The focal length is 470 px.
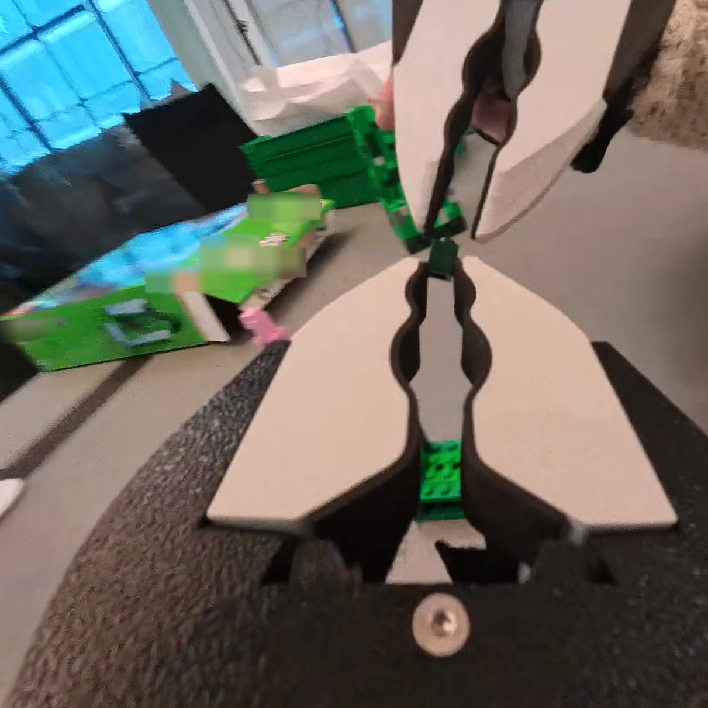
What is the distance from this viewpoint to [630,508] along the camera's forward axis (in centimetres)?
6.2

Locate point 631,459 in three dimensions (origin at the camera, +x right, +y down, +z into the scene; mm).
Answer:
(42, 16, 68)

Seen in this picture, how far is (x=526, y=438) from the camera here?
73mm

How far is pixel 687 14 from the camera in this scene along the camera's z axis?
0.603 feet

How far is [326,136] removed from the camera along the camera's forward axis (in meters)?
0.631

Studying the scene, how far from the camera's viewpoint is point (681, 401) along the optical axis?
0.204m

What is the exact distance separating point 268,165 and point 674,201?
58.1cm

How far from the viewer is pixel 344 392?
8.6 cm

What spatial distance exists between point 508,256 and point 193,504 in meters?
0.365

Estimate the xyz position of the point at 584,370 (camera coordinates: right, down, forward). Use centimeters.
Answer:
(4.3, 0.3, 8.3)

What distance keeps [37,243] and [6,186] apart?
71.8 cm

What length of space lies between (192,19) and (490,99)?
4740 mm

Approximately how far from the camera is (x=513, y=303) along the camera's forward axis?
0.101 metres

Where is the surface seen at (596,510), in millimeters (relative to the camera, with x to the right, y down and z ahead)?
(34, 21, 63)

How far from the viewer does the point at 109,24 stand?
4211 millimetres

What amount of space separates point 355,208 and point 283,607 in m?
0.689

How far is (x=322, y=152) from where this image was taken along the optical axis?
2.150 feet

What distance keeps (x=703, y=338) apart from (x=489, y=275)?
193 millimetres
